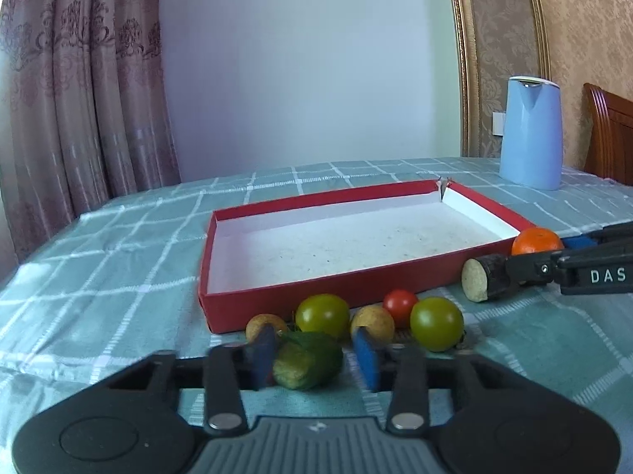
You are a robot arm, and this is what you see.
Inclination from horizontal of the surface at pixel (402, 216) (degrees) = 2
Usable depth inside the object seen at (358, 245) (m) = 0.032
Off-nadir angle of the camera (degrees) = 66
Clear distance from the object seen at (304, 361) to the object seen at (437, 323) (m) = 0.049
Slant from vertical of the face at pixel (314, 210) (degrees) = 19
